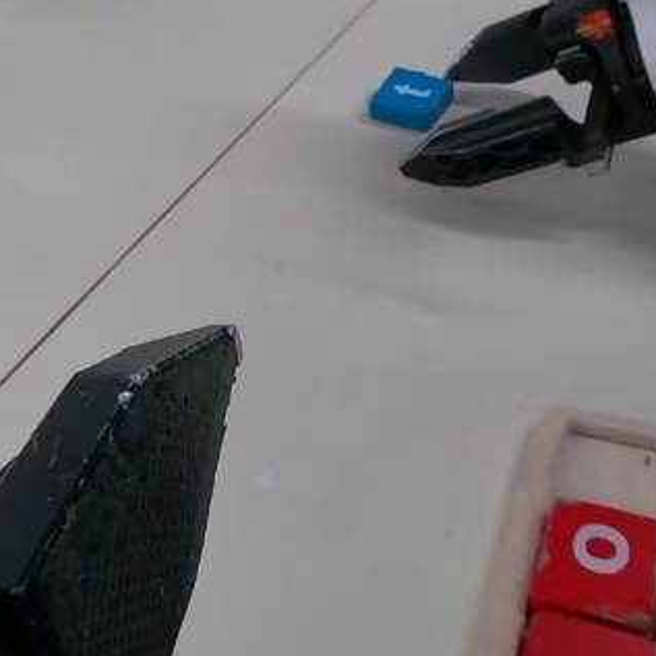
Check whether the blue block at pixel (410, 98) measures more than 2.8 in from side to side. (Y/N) N.
